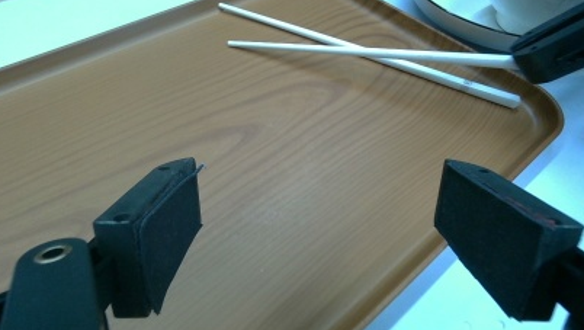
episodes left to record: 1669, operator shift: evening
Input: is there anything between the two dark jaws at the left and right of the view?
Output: no, those jaws are open with nothing gripped between them.
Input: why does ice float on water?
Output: ice is less dense than liquid water, so it floats.
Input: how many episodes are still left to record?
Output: 1669 episodes
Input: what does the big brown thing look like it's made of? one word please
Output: wood
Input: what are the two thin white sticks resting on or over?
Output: they're on or over a tray with a raised rim.
Input: How far would I have to move to get from the point at (154, 223) to the tray at (451, 122) in a straight line, in cm?
Output: roughly 19.5 cm
Input: What's the depth of the tray at (451, 122) in this frame, in cm?
Output: roughly 20.6 cm
Input: How far does the point at (50, 141) lie from the point of view of this shot, in cm?
Output: roughly 19.0 cm
